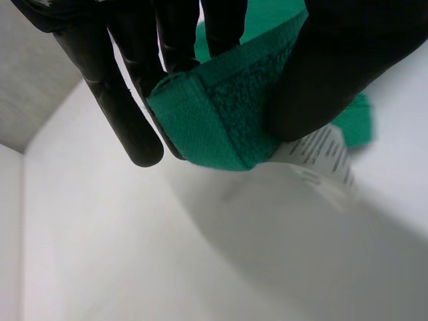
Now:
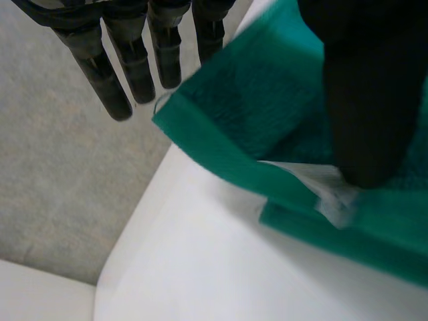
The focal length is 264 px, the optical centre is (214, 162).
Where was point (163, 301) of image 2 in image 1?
[91, 145]
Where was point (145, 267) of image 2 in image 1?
[77, 132]
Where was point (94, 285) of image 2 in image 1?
[22, 153]
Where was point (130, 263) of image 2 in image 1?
[63, 132]
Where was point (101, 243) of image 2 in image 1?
[31, 120]
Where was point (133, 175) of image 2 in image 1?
[70, 67]
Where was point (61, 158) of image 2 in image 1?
out of view
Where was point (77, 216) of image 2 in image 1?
[10, 90]
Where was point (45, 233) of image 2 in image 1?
out of view
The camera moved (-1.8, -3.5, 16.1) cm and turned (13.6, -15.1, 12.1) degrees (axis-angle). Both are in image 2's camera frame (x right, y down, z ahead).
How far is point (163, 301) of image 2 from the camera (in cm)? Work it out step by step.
In image 1: (91, 145)
Lens distortion: small
With the camera's turn undone = (91, 145) rotated by (-13.6, 15.1, -12.1) degrees = (172, 225)
Shift in y = 225 − 301 = -76 px
Pixels from centre = 225 − 162 = 63 px
Depth = (focal length × move down − pixels from centre × move ahead) ÷ shift = (264 × (-3.5) − 63 × 16.1) ÷ (-76) = (-924 − 1014.3) ÷ (-76) = -1938.3 ÷ (-76) = 25.5 cm
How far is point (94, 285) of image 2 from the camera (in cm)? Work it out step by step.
In image 1: (22, 153)
Lens distortion: small
With the camera's turn undone = (22, 153) rotated by (-13.6, 15.1, -12.1) degrees = (117, 243)
Shift in y = 243 − 285 = -42 px
Pixels from centre = 243 − 162 = 81 px
Depth = (focal length × move down − pixels from centre × move ahead) ÷ shift = (264 × (-3.5) − 81 × 16.1) ÷ (-42) = (-924 − 1304.1) ÷ (-42) = -2228.1 ÷ (-42) = 53.0 cm
